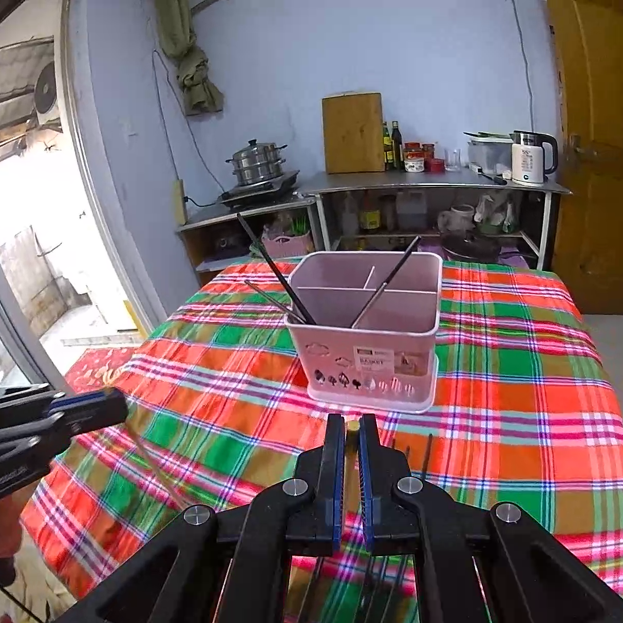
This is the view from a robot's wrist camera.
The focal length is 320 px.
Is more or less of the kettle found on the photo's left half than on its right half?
less

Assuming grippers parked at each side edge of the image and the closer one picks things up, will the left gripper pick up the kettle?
no

